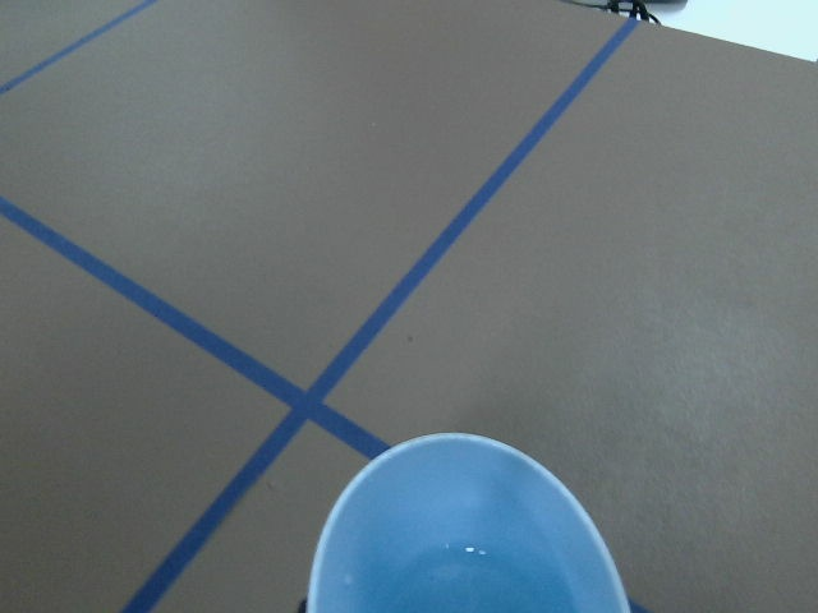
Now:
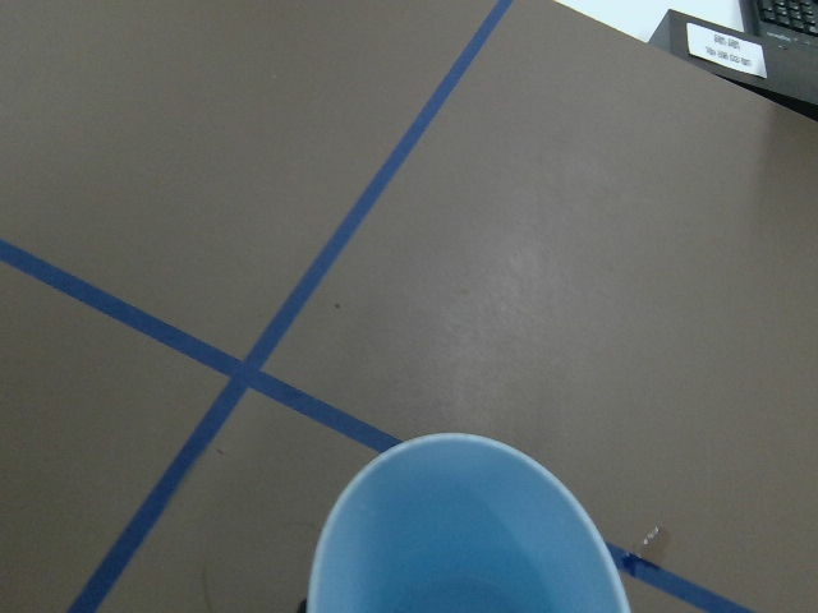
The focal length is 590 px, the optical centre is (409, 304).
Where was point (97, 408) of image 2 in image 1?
[163, 430]
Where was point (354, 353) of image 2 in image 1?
[422, 389]
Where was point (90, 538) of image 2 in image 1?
[133, 561]
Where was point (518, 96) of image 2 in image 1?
[633, 121]
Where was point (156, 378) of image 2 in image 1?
[221, 405]
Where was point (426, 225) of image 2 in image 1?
[515, 256]
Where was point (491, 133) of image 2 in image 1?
[598, 160]
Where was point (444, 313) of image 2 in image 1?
[528, 350]
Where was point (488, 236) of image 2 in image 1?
[588, 267]
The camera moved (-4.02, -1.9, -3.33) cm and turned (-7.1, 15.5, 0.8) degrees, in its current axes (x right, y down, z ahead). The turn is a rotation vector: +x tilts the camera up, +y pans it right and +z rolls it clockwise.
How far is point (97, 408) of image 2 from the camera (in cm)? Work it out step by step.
Match in image 1: (163, 430)
Lens distortion: small
With the camera's turn undone = (163, 430) rotated by (7.1, -15.5, -0.8) degrees = (-44, 375)
Disparity in x = -44 - 97 = -141 px
Pixels from centre = -44 - 409 = -453 px
Depth = (focal length × move right - pixels from centre × move ahead) / disparity = (590 × (-4.02) - (-453) × (-3.33)) / (-141) = (-2371.8 - 1508.49) / (-141) = -3880.29 / (-141) = 27.5 cm
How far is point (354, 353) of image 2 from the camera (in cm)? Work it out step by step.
Match in image 1: (422, 389)
Lens distortion: small
With the camera's turn undone = (422, 389) rotated by (7.1, -15.5, -0.8) degrees = (261, 317)
Disparity in x = 261 - 354 = -93 px
Pixels from centre = 261 - 409 = -148 px
Depth = (focal length × move right - pixels from centre × move ahead) / disparity = (590 × (-4.02) - (-148) × (-3.33)) / (-93) = (-2371.8 - 492.84) / (-93) = -2864.64 / (-93) = 30.8 cm
